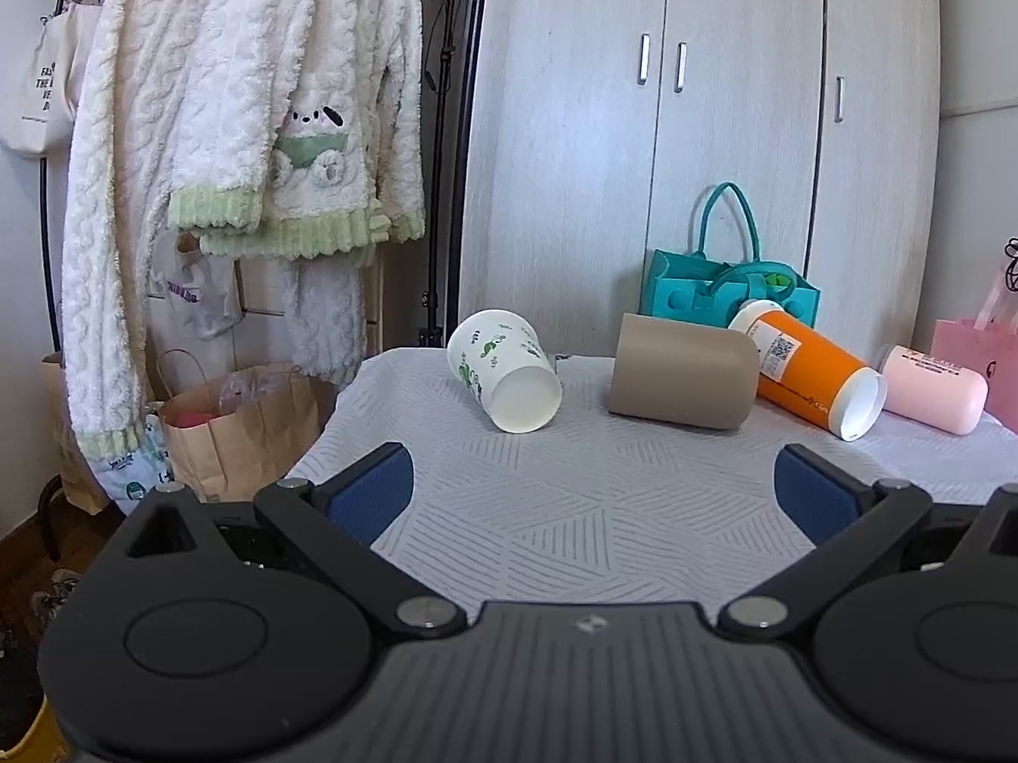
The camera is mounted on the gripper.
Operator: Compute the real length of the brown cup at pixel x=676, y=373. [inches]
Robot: 4.0 in.
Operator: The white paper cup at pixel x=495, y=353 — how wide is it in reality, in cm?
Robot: 5.6 cm.
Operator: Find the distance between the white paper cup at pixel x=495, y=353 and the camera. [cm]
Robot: 37.6 cm.
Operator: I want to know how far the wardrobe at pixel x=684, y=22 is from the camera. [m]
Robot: 0.955 m.
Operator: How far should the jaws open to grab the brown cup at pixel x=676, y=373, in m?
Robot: 0.072 m.
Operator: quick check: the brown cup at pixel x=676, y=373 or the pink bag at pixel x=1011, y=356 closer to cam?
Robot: The brown cup.
